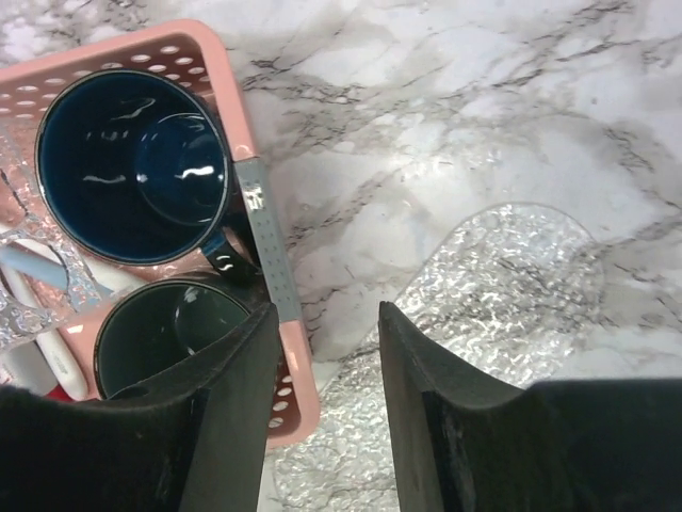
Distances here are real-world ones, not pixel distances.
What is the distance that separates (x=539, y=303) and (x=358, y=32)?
0.211 meters

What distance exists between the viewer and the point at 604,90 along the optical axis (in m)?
0.255

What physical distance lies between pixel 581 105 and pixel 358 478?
29.9 cm

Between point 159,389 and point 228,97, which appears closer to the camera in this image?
point 159,389

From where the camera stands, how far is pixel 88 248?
0.645ft

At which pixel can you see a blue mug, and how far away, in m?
(128, 165), 0.252 m

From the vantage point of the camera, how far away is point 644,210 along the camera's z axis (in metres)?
0.267

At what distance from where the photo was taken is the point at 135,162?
25.8 cm

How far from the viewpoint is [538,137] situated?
26.2 cm

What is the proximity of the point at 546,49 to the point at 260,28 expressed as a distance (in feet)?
0.578

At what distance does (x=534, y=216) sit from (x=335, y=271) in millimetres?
136

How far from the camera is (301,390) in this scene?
0.209m

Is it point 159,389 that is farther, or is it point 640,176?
point 640,176

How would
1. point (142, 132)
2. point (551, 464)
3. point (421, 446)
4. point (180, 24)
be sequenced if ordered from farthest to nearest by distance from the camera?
point (142, 132) → point (180, 24) → point (421, 446) → point (551, 464)

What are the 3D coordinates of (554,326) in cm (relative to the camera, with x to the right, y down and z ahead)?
(14.4, 4.6, 28.4)

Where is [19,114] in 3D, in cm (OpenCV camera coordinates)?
(-17.2, -7.6, 21.8)

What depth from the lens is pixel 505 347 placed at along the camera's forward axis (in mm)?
288

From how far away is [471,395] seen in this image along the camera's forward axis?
0.228ft
